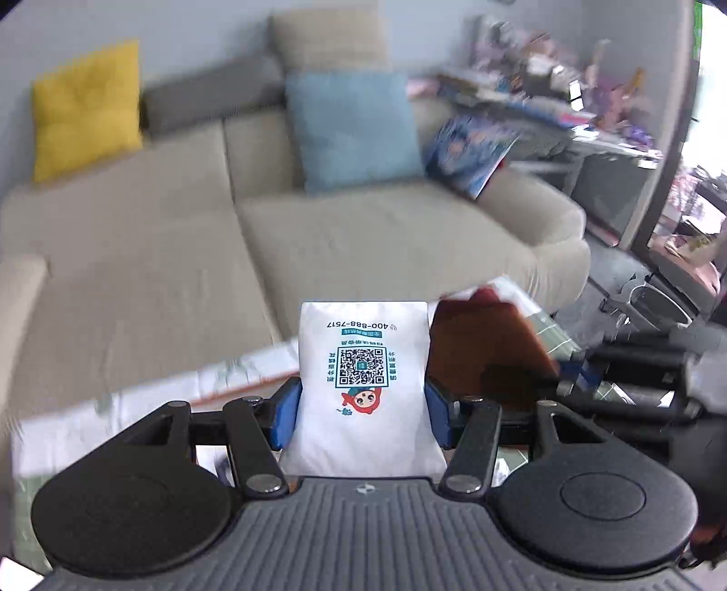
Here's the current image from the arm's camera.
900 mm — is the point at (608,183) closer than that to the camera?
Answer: No
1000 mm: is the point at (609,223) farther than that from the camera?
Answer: Yes
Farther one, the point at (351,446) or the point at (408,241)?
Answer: point at (408,241)
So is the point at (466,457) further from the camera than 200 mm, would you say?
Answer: No
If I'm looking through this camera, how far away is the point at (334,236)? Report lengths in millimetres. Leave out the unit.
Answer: 823
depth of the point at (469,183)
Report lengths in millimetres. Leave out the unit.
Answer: 1026
